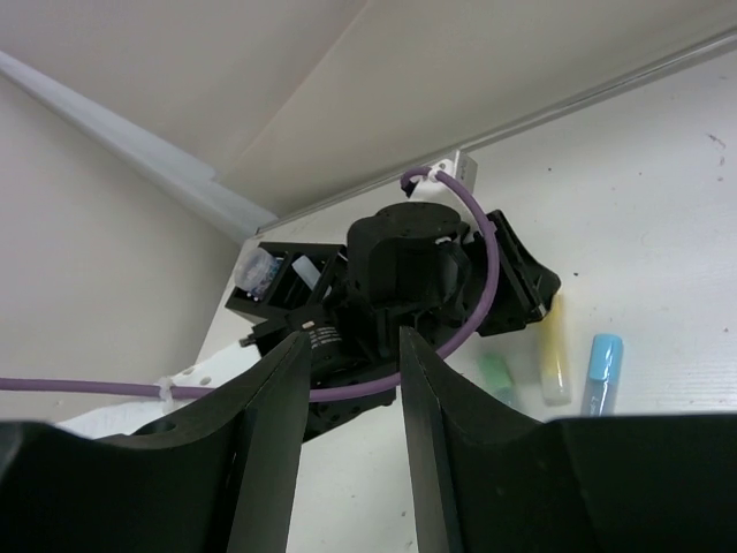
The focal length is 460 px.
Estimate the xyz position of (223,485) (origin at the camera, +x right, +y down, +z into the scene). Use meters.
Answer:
(-0.020, 0.028, 0.062)

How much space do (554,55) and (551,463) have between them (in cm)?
65.6

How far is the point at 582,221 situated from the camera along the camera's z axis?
489 mm

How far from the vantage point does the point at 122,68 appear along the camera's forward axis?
0.744m

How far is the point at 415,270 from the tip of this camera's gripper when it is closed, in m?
0.141

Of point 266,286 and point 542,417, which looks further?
point 266,286

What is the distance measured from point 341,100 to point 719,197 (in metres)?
0.510

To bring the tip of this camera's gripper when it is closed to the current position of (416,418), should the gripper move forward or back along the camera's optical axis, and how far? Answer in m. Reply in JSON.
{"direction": "back", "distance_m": 0.059}

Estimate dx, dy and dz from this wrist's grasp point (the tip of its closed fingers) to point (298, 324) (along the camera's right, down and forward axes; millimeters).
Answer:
(-43, 11, 160)

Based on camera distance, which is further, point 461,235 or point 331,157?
point 331,157

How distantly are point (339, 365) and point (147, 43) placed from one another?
0.661m

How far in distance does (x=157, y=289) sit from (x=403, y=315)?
781 millimetres

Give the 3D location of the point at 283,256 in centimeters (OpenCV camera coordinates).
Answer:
(-11.4, -3.1, 59.7)

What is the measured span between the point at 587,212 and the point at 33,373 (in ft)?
2.756

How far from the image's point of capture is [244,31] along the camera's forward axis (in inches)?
25.03

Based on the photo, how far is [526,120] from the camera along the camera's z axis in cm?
63.5

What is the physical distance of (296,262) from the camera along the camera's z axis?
56.6 centimetres

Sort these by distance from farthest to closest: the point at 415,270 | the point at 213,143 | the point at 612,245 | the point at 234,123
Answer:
the point at 213,143, the point at 234,123, the point at 612,245, the point at 415,270

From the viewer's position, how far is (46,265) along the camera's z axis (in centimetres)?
77.3

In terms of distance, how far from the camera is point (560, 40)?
555 mm

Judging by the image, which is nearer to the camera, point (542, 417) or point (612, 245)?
point (542, 417)

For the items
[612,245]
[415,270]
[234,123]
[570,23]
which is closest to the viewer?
[415,270]

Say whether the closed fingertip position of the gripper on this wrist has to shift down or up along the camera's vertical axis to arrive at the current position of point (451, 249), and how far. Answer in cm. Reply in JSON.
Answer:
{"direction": "up", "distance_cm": 3.8}

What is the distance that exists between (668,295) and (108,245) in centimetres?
90.4

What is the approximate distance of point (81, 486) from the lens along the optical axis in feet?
0.122

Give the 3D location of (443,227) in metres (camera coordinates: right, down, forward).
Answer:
(0.046, -0.033, 0.284)

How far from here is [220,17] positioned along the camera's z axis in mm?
624
